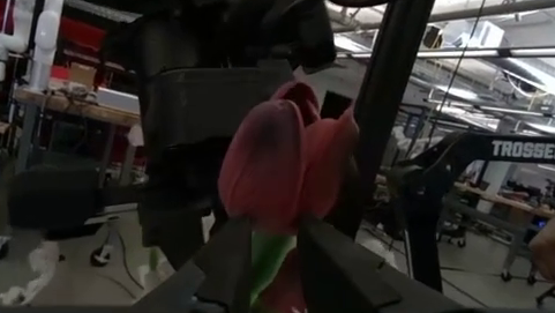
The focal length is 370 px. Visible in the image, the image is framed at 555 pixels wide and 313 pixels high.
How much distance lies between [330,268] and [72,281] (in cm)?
228.8

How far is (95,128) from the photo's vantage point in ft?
9.490

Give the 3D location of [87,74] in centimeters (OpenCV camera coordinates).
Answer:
(-136.1, -58.7, 257.1)

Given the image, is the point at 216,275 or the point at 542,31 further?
the point at 542,31

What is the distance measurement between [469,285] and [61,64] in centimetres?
402.4

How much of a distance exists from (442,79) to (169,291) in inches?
217.57

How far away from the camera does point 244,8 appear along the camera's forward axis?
0.228 meters

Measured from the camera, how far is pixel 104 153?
9.698 feet

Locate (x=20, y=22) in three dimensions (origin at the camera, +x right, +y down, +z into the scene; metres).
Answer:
(-1.357, -0.708, 1.865)

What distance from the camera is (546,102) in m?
5.015

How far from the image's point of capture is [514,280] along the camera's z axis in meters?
4.199

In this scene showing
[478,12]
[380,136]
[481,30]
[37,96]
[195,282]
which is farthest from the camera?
[481,30]

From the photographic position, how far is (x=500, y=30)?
15.416 ft

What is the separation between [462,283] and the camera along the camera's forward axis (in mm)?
3654

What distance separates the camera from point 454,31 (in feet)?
15.953

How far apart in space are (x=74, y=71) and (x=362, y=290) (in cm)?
287.9

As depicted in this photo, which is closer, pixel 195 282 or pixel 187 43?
pixel 195 282
